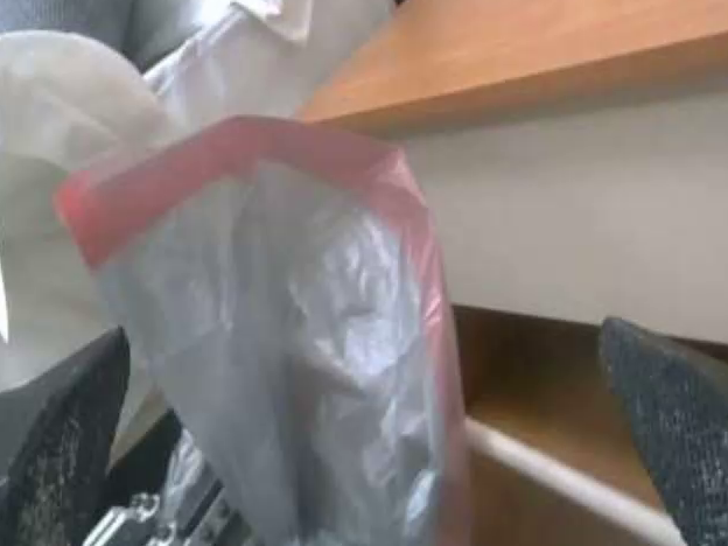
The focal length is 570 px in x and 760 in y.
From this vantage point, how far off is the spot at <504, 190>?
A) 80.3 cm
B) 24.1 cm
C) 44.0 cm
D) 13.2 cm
C)
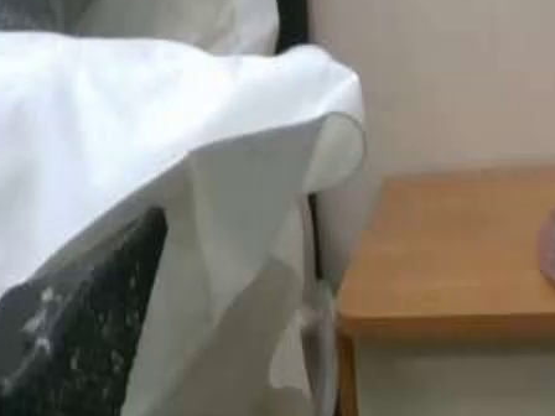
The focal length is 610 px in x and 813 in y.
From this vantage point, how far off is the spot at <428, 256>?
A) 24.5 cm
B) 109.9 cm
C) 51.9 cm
C)
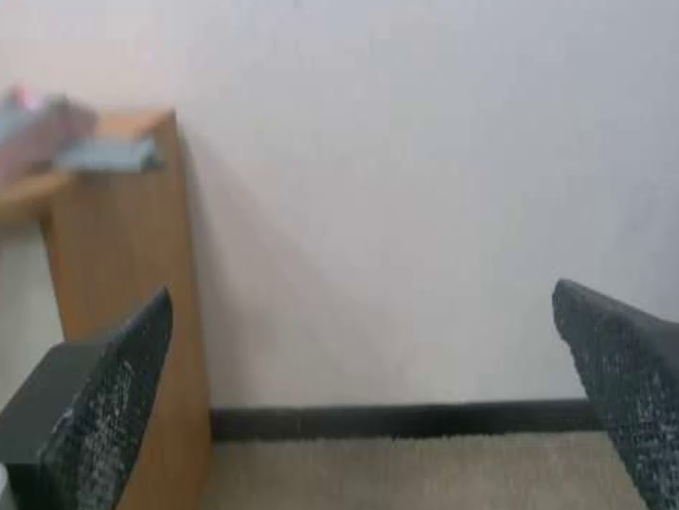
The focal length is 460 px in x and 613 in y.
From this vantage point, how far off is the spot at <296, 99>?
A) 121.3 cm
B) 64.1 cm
B)
